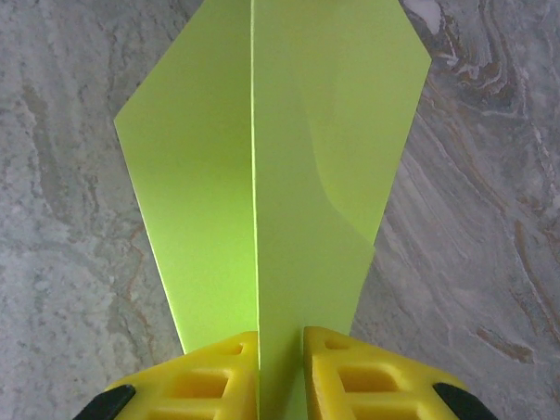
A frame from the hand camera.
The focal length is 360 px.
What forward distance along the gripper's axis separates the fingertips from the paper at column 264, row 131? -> The paper at column 264, row 131 is 4 centimetres ahead.
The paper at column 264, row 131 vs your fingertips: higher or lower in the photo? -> In the photo, the paper at column 264, row 131 appears higher than the fingertips.
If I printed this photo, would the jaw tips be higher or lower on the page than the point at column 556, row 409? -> In the photo, the jaw tips appear higher than the point at column 556, row 409.
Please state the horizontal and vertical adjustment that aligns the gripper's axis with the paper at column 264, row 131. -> Go 1 centimetre left and 5 centimetres up.
